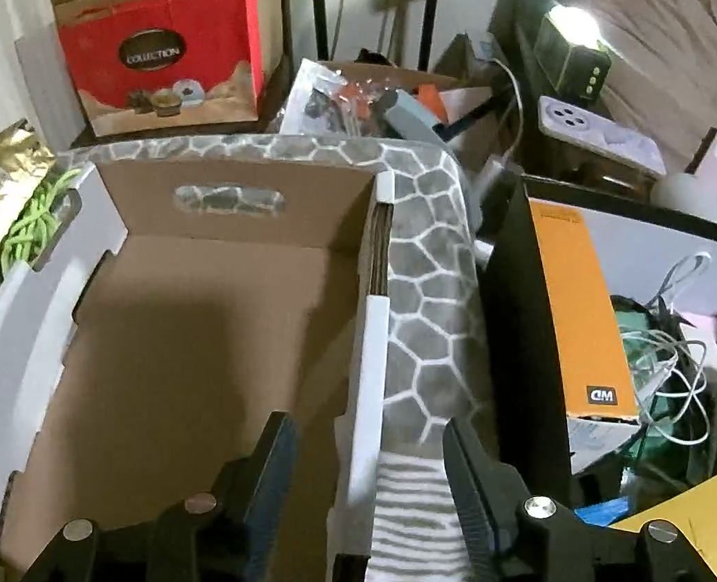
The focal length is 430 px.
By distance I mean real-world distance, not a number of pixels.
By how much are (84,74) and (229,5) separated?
11.00 inches

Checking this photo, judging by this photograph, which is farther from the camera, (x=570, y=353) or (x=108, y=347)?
(x=108, y=347)

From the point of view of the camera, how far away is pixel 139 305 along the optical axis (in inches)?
8.65

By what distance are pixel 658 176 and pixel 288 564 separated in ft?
1.642

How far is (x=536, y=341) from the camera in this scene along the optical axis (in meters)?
0.177

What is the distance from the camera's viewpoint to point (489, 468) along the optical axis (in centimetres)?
8.6

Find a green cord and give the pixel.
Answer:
[33,220]

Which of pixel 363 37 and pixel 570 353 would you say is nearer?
pixel 570 353

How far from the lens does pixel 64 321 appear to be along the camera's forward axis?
0.636ft

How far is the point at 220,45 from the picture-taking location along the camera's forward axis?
54.2cm

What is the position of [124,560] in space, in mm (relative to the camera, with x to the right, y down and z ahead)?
(-46, 51, 60)

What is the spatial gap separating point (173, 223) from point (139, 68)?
19.62 inches

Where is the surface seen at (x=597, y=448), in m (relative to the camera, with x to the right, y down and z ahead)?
(0.107, 0.069, 0.159)

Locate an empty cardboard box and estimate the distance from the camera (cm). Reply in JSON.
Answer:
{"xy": [187, 352], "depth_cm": 20.4}

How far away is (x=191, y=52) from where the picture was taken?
54.4cm

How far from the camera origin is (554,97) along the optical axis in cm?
45.0

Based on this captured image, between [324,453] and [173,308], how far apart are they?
0.377 feet

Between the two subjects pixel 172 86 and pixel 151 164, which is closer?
pixel 151 164

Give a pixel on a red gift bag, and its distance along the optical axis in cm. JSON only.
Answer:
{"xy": [166, 55], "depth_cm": 54.0}

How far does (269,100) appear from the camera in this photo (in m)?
0.693
